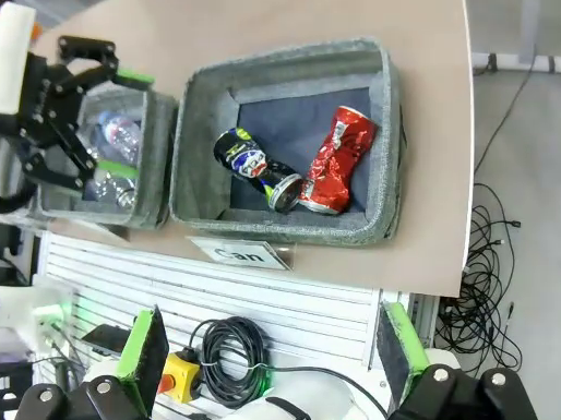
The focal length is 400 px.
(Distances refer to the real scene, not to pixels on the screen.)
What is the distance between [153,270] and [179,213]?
0.354m

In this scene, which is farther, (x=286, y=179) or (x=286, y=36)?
(x=286, y=36)

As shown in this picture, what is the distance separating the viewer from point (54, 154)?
1.106 feet

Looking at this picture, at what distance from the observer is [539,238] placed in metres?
1.025

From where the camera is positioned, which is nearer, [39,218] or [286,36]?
[286,36]

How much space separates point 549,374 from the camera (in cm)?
94.2

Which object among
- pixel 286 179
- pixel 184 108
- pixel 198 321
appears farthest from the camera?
pixel 198 321

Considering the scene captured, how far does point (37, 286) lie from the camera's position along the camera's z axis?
96.3 cm

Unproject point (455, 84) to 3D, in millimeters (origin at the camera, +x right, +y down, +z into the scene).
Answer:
(217, -154, 444)

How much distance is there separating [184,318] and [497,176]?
98.3 cm

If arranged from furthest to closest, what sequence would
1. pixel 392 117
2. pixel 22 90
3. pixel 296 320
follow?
pixel 296 320
pixel 392 117
pixel 22 90

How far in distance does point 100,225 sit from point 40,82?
1.303 feet

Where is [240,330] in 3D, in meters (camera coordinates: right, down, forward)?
(-0.068, 0.209, 0.668)

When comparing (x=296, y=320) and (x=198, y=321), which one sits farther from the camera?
(x=198, y=321)

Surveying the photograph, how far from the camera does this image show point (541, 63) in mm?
1043

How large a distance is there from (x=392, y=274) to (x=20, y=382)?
2223 millimetres

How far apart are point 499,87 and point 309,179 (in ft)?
3.312

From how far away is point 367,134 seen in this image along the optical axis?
18.29 inches

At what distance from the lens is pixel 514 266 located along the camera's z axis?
41.37 inches

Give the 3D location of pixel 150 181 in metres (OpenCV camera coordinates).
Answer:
(-0.196, -0.043, 0.575)

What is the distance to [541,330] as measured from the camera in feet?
3.213

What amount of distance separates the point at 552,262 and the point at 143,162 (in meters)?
1.134

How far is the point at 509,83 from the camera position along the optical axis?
3.645ft
